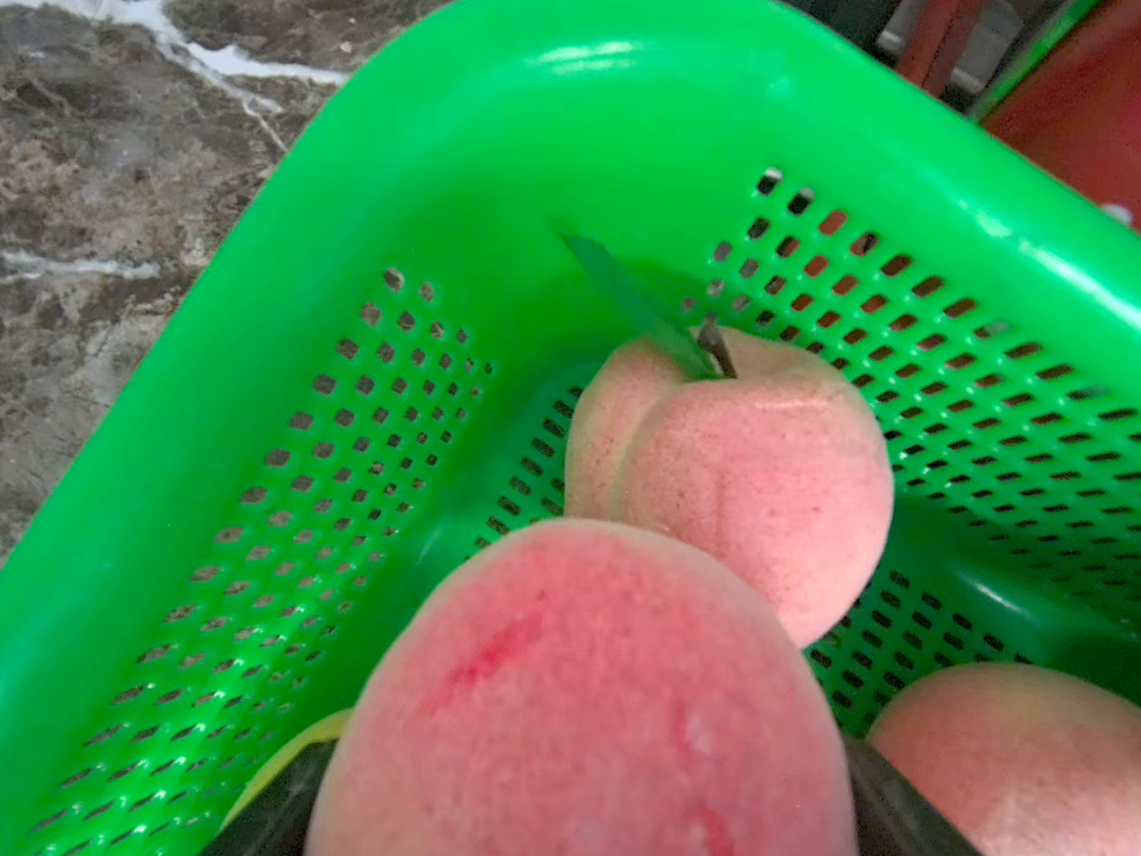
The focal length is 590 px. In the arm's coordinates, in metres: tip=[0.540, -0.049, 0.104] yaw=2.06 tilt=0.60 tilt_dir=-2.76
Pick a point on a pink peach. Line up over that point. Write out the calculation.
Pink peach: at (571, 728)
Spot straight below the gripper: (585, 768)
Offset right in the picture ~ -0.003 m
Offset up in the picture ~ 0.016 m
Picture right, in the arm's axes = (cos(yaw), sin(yaw)) = (cos(2.06), sin(2.06)) = (-0.470, 0.883)
Picture up, in the arm's axes = (-sin(yaw), cos(yaw)) = (-0.883, -0.470)
Move = offset right * picture right + offset up * picture up = -0.003 * (-0.470, 0.883) + 0.016 * (-0.883, -0.470) = (-0.013, -0.010) m
Goal = tip + move = (0.540, -0.049) + (-0.013, -0.010) = (0.527, -0.059) m
Distance to move = sqrt((-0.013)**2 + (-0.010)**2) = 0.016 m
Lined up to begin with (within 0.02 m)? 0.016 < 0.02, so yes
